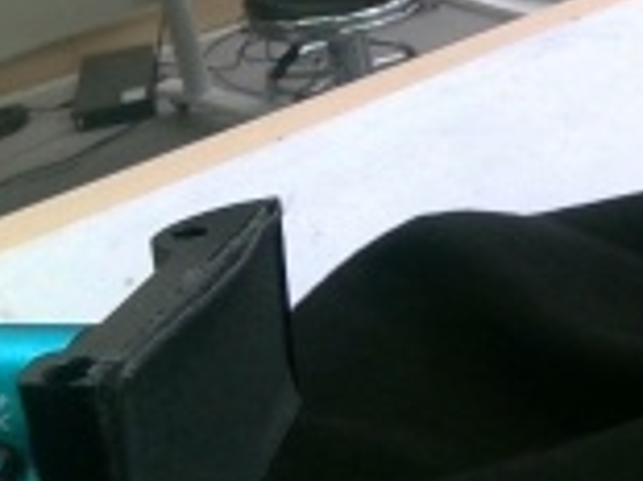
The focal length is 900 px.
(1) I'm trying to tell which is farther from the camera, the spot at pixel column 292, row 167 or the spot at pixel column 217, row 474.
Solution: the spot at pixel column 292, row 167
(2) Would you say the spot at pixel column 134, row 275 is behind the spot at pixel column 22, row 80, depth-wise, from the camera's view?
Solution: nope
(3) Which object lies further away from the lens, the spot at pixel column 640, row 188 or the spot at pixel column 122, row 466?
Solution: the spot at pixel column 640, row 188
